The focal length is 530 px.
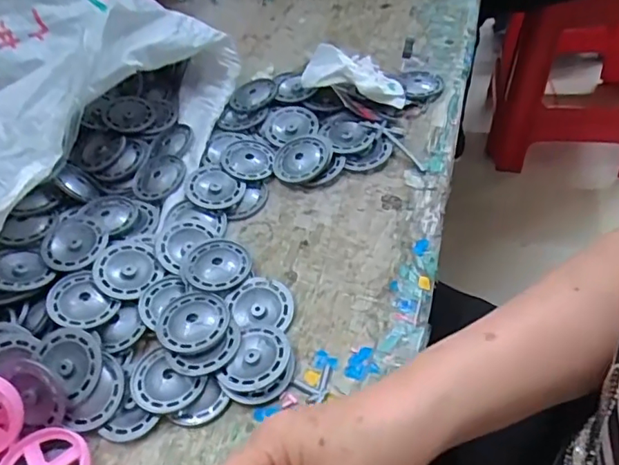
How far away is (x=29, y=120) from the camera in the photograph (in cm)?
47.6

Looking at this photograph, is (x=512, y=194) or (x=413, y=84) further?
(x=512, y=194)

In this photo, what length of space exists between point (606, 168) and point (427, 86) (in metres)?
0.920

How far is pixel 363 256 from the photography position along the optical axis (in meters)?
0.466

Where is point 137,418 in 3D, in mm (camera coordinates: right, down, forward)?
(-127, 137, 393)

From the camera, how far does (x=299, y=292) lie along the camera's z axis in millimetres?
448

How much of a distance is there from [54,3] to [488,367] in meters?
0.551

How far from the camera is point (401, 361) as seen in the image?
398 mm

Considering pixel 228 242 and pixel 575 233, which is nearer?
pixel 228 242

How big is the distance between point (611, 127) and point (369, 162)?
100.3 centimetres

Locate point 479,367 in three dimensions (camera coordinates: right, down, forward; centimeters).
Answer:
(8.7, 7.0, 27.4)

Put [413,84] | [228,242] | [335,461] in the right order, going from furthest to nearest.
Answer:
[413,84] > [228,242] > [335,461]

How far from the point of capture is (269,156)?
0.556 m

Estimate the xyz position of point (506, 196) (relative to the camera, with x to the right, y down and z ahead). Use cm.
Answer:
(48.8, -8.8, 132.4)

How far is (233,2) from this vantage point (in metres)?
0.797

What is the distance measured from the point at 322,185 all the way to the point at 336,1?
0.349 metres

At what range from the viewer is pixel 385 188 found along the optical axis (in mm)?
510

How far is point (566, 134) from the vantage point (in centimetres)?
125.4

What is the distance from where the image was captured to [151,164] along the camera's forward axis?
555mm

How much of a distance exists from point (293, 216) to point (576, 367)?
0.927 feet

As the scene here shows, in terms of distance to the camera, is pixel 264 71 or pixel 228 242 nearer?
pixel 228 242

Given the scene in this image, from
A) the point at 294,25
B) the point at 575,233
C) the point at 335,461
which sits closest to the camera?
the point at 335,461

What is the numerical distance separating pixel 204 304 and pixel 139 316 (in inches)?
2.18
